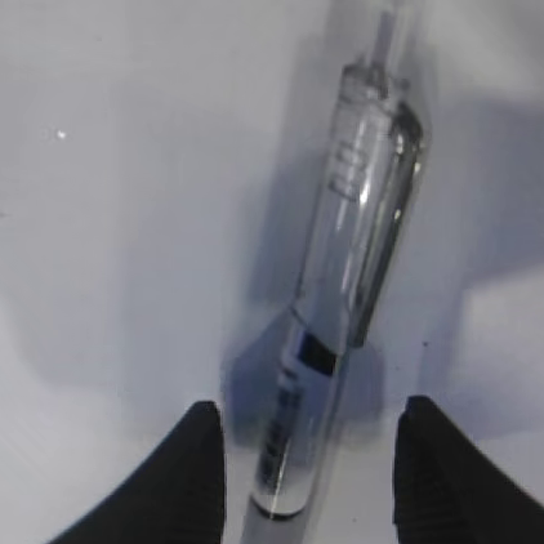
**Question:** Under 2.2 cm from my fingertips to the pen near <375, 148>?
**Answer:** no

